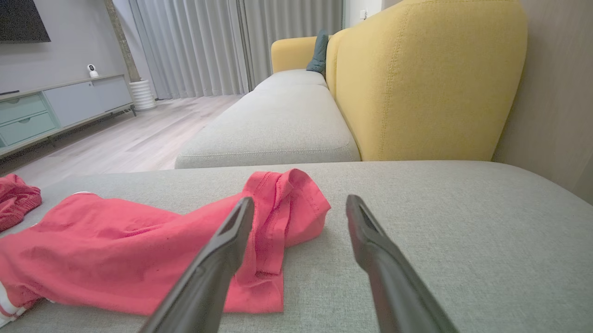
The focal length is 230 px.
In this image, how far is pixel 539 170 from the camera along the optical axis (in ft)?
1.487

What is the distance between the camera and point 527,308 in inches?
7.40

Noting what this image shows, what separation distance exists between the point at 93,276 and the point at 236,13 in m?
3.906

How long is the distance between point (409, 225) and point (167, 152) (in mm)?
1758

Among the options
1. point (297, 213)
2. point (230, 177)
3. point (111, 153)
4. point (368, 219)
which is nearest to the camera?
point (368, 219)

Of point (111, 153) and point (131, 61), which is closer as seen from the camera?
point (111, 153)

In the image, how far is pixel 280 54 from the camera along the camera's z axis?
2.608 metres

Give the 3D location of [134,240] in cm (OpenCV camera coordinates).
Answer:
(-16.1, 5.5, 22.2)

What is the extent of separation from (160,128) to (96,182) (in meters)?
2.039

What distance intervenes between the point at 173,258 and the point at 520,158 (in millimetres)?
696

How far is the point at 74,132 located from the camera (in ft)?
7.854

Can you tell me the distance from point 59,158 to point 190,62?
247.0 centimetres

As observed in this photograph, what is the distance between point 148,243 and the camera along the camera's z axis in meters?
0.223

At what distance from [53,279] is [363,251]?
0.302 meters

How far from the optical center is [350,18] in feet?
8.313

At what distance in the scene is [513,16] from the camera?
1.358ft

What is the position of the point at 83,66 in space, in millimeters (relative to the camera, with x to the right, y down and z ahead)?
(-2412, -1338, 2454)

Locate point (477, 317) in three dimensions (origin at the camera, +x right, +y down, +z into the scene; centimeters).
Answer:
(15.5, 11.3, 18.7)

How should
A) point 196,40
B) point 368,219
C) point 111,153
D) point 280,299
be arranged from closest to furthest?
point 368,219, point 280,299, point 111,153, point 196,40

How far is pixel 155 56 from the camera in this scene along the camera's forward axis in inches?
136.14

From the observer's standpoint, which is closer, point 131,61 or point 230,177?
point 230,177

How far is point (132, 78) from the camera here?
9.833 feet
